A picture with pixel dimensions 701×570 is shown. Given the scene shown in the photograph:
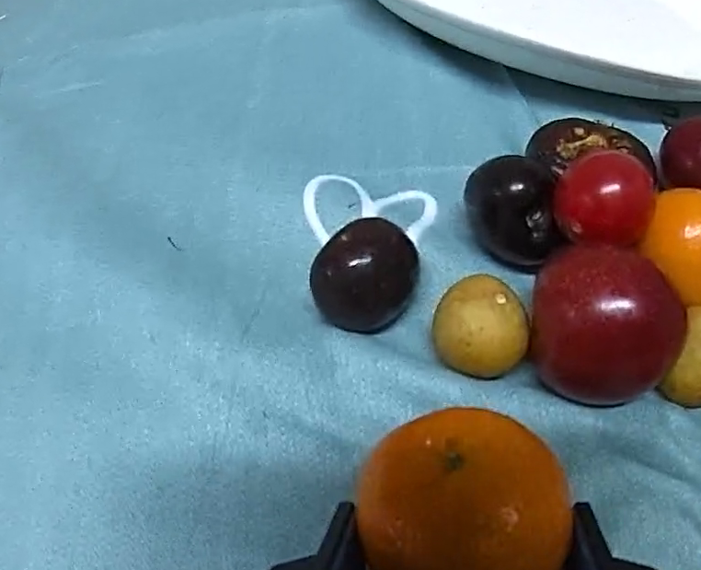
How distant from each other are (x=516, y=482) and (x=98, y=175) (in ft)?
0.581

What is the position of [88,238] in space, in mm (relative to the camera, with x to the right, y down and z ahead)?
(-89, -18, 177)

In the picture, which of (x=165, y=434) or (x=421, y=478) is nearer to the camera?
(x=421, y=478)

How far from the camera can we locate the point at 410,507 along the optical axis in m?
0.095

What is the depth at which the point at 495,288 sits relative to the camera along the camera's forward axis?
0.449 feet

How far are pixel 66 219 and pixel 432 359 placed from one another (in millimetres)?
136

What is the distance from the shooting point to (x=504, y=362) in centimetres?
13.4

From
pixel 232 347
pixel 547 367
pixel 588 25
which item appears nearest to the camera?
pixel 547 367

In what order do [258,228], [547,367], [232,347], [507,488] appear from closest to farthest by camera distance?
[507,488]
[547,367]
[232,347]
[258,228]

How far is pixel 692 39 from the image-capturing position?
0.252 m

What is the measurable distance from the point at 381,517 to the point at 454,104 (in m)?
0.162

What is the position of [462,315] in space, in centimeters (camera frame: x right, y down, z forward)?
(2.7, 0.7, 13.5)

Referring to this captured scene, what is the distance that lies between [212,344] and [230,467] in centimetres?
3.5

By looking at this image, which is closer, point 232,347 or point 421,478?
point 421,478

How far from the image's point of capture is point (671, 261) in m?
0.140

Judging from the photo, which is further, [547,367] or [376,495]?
[547,367]

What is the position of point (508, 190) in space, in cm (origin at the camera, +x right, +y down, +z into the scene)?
(4.2, -2.7, 15.0)

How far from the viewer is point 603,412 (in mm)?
132

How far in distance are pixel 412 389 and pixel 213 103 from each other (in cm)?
14.1

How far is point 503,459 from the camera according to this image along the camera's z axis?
0.322 ft

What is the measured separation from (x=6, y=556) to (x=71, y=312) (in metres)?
0.074

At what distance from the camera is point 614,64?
7.07 inches

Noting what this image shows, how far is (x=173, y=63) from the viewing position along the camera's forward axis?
0.233m
